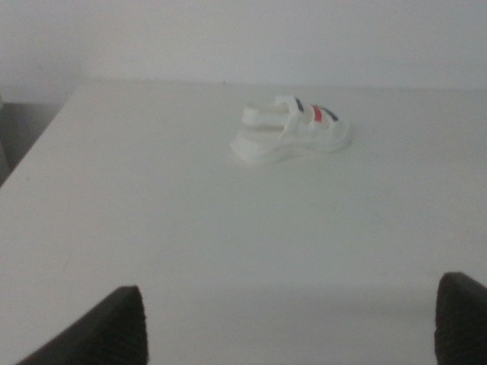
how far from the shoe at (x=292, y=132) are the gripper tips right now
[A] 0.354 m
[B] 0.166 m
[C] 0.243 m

A

